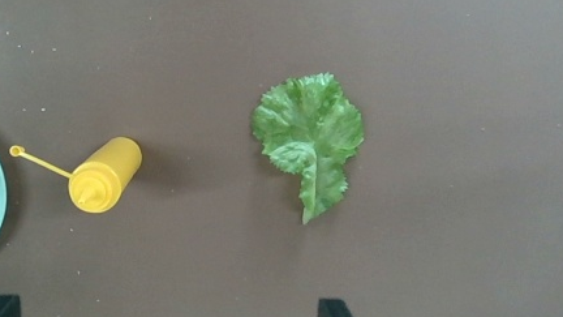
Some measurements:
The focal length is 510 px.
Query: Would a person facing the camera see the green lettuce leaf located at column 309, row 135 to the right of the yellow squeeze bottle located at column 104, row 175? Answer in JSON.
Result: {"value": "no"}
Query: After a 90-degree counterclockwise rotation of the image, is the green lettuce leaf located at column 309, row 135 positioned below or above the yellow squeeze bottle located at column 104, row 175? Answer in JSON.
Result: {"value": "above"}
